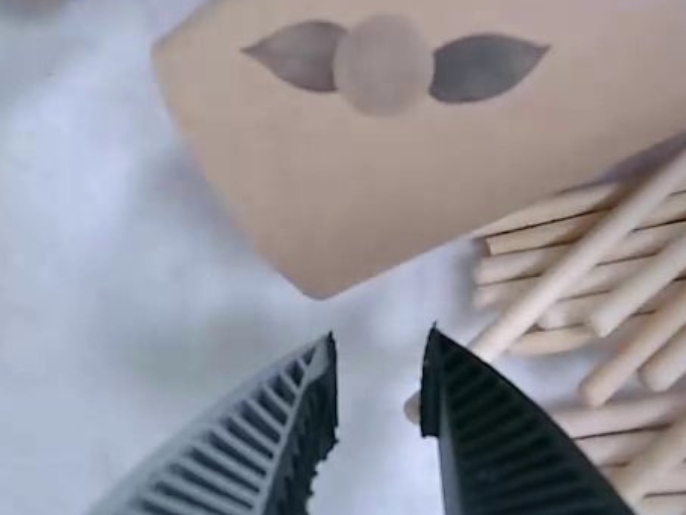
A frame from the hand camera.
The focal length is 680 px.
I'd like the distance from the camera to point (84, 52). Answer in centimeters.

15.7

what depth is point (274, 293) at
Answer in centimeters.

14.5

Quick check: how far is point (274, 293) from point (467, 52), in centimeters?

6.9

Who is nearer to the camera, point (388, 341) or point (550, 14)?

point (550, 14)

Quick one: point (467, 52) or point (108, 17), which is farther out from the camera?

point (108, 17)

